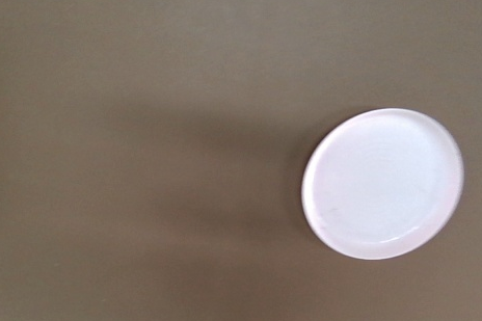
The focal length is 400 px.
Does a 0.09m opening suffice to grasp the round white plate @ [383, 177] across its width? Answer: nope
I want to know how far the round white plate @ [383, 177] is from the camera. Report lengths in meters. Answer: 0.483m
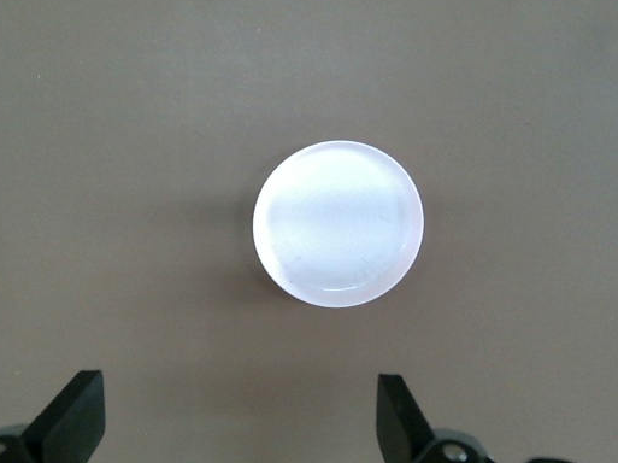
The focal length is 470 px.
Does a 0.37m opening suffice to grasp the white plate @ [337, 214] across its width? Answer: yep
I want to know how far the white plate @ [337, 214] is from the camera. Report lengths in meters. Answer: 0.522m
